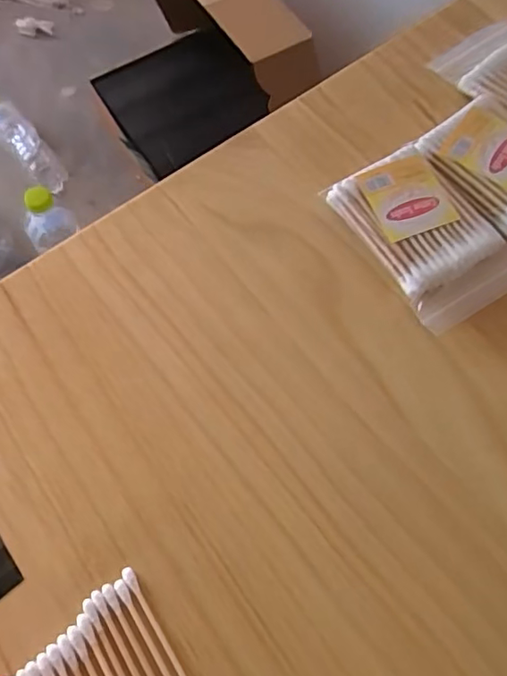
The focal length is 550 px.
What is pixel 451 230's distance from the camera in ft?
0.917

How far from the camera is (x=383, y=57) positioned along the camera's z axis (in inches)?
13.24

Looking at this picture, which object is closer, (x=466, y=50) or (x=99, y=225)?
(x=99, y=225)

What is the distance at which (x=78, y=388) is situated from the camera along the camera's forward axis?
0.256 meters

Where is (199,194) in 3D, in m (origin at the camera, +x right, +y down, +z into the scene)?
(-0.029, -0.078, 0.305)

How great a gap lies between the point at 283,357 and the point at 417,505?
0.291ft

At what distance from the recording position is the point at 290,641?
0.217 m

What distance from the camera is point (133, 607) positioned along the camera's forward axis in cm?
21.7

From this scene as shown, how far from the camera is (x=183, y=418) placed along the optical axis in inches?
9.92

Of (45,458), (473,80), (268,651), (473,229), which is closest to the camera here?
(268,651)

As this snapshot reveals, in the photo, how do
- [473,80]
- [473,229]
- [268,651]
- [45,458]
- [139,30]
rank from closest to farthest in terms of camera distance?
[268,651] → [45,458] → [473,229] → [473,80] → [139,30]

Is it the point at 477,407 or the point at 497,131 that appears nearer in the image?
the point at 477,407

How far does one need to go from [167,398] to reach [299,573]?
0.315ft

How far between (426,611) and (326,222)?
0.189m

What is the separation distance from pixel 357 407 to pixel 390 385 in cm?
1.9

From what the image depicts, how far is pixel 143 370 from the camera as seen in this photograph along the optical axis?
261 millimetres

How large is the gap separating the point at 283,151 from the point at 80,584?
241mm

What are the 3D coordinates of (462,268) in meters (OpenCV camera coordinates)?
(0.101, -0.033, 0.276)

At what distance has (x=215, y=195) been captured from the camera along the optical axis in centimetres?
30.6

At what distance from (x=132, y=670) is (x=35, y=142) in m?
0.942

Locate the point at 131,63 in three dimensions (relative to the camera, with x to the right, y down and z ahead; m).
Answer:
(-0.206, -0.461, 0.955)

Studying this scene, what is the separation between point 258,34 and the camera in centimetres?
62.3

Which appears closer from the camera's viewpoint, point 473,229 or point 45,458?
point 45,458
